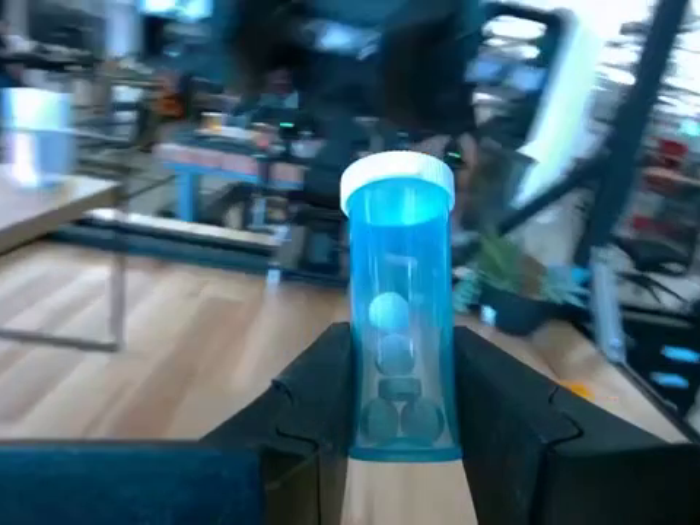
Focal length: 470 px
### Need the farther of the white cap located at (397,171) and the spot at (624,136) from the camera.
The spot at (624,136).

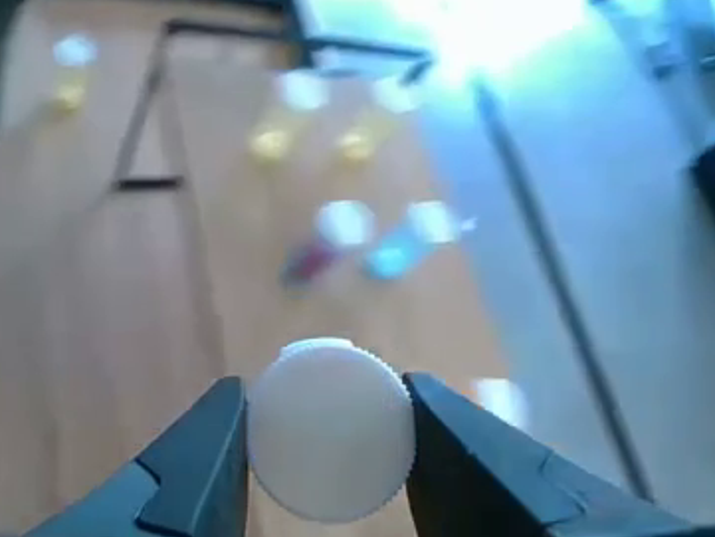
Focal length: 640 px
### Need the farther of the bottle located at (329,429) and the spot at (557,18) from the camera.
The spot at (557,18).

